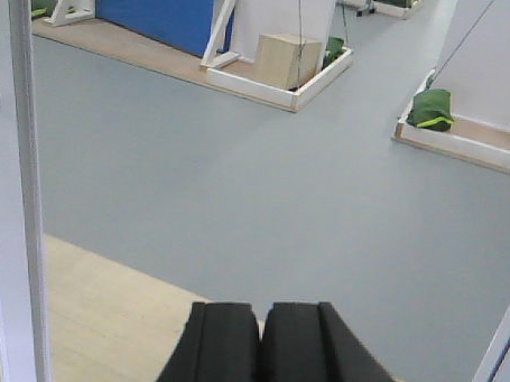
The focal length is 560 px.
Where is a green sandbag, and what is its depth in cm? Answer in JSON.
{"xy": [430, 112], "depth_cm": 267.0}
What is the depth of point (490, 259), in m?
1.910
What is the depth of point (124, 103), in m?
2.613
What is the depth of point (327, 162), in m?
2.381
